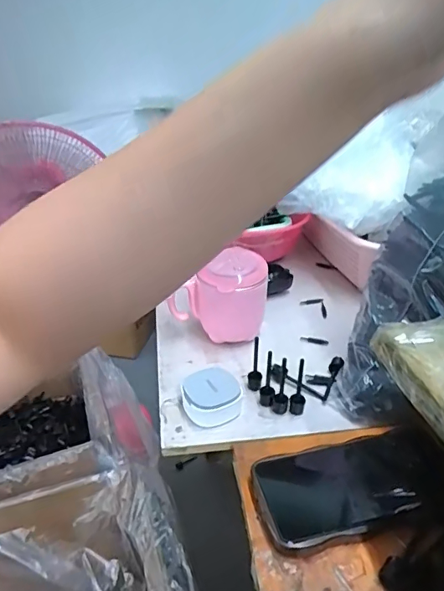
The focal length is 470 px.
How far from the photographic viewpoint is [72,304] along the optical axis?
222mm

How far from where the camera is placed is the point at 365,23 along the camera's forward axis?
0.491ft

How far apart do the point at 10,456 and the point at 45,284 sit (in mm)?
756

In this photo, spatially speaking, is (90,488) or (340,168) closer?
(340,168)

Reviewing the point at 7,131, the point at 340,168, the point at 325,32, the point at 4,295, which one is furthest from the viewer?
the point at 7,131

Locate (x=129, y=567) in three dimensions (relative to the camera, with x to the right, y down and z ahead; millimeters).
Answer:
(-142, 419, 722)

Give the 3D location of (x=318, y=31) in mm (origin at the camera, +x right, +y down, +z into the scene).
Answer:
(31, -84, 150)

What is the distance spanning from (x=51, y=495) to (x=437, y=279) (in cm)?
60.1

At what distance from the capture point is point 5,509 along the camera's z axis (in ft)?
2.168

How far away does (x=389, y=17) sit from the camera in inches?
5.89

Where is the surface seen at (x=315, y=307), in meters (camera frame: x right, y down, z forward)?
(0.122, 0.016, 0.615)

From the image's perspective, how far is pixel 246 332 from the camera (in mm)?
535

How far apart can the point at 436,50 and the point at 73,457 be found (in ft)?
2.472

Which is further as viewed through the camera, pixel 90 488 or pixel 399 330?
pixel 90 488

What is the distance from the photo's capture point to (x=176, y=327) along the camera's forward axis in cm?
57.0

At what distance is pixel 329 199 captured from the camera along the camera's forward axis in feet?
1.954

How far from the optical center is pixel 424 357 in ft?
0.983

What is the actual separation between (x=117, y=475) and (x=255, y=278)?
39.6 centimetres

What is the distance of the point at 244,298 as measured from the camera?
50.6 centimetres

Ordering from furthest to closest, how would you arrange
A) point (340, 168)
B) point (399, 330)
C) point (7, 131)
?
1. point (7, 131)
2. point (340, 168)
3. point (399, 330)

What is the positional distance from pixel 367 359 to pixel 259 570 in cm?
20.4

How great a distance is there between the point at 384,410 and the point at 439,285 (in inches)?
5.03

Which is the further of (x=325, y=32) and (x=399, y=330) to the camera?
(x=399, y=330)
